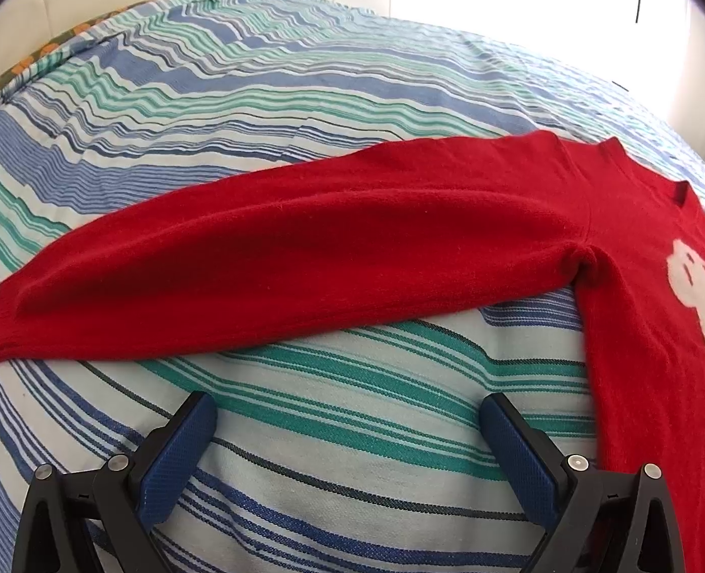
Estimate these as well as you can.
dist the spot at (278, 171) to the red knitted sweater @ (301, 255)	2.7 inches
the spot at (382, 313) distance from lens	3.9 inches
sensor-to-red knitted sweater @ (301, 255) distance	4.2 inches
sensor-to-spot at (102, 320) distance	3.7 inches
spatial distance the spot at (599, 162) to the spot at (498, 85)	7.8 inches
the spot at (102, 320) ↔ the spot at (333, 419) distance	3.9 inches
